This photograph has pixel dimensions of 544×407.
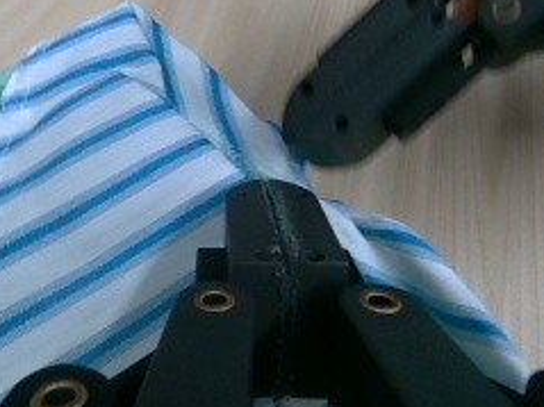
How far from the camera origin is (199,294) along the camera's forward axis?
0.240ft

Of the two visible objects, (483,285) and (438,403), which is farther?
(483,285)

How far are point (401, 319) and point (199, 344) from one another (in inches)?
1.09

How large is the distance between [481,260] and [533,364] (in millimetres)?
36

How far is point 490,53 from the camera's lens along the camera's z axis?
0.10 meters

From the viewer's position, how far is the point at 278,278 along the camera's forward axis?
7.8cm

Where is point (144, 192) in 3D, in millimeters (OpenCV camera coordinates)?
(-24, -2, 93)

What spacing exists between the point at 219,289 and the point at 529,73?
0.22 meters

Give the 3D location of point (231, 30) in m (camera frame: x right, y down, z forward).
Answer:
(-0.017, -0.072, 0.202)

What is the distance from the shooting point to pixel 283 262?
0.259ft

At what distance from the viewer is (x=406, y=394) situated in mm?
55

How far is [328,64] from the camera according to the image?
10.6cm

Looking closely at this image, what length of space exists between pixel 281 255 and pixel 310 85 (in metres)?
0.05

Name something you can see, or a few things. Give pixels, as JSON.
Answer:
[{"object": "striped cloth", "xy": [83, 192]}]

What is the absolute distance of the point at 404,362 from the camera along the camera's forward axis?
0.06 m

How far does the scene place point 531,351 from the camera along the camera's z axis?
6.55 inches

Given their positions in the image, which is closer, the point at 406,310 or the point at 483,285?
the point at 406,310

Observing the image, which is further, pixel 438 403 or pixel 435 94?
pixel 435 94
